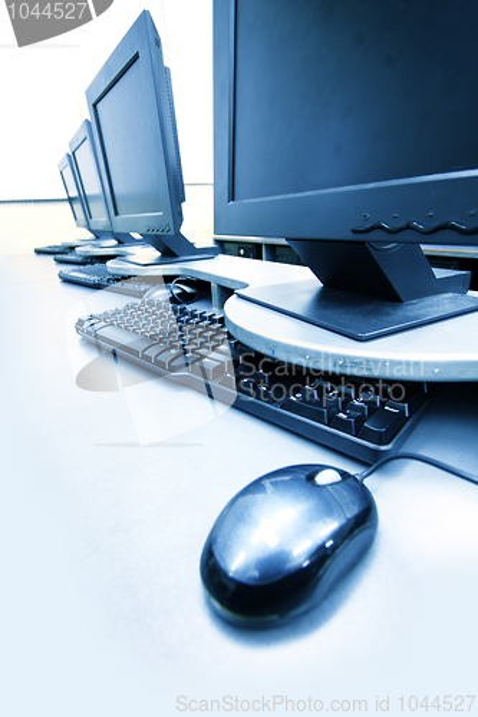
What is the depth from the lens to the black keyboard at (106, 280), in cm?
94.9
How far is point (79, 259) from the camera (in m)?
1.417
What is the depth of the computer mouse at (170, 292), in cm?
69.9
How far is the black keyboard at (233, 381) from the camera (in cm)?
33.0
